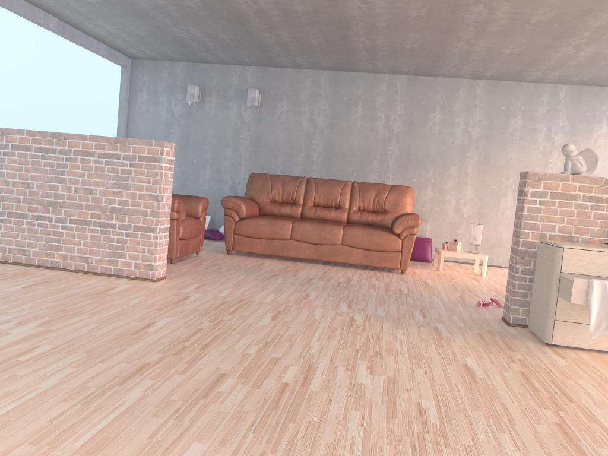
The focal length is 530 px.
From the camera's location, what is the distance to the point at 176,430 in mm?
1663

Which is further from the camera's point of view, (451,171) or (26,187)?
(451,171)

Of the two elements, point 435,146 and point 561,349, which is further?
point 435,146

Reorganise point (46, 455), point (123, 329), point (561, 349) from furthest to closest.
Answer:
point (561, 349) → point (123, 329) → point (46, 455)

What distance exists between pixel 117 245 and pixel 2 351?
1824mm

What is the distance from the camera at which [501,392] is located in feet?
7.48

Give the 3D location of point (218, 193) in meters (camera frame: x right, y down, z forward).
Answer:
(-1.24, -0.50, 7.63)

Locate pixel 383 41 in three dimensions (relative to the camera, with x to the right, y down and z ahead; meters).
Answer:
(0.86, -2.02, 5.69)

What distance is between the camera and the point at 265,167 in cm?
751

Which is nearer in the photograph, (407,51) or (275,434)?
(275,434)

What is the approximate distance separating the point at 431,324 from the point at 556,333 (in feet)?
2.40

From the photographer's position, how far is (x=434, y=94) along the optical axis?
23.3 ft

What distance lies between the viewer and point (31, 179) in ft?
13.4

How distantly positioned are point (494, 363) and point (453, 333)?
0.54 m

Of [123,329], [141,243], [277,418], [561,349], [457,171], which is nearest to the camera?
[277,418]

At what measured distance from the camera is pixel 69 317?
2813 millimetres

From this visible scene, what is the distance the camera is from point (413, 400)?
209 centimetres

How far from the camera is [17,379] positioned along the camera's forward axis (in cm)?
194

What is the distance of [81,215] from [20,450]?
2821 millimetres

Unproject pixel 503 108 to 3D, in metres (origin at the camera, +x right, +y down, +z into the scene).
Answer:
(2.64, -1.59, 6.98)

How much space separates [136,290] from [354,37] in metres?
3.62

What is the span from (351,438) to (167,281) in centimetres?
264

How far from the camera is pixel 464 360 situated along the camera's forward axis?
2703 millimetres
